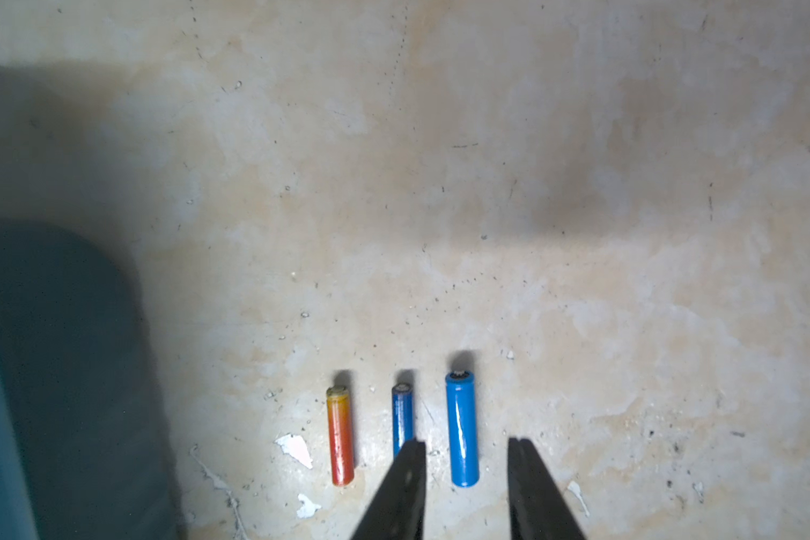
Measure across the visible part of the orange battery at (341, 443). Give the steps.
True span ~ 4.5 cm
Edge pixels: (337, 386), (344, 485)
Apparent span = sqrt((344 - 337)**2 + (485 - 386)**2) = 99 px
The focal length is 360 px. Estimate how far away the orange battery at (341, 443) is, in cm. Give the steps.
Depth = focal length * true span / apparent span = 360 * 4.5 / 99 = 16.4 cm
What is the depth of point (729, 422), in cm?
18.8
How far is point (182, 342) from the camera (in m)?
0.170
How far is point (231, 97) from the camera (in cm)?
16.3
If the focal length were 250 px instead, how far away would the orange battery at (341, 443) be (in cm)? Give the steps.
Depth = focal length * true span / apparent span = 250 * 4.5 / 99 = 11.4 cm
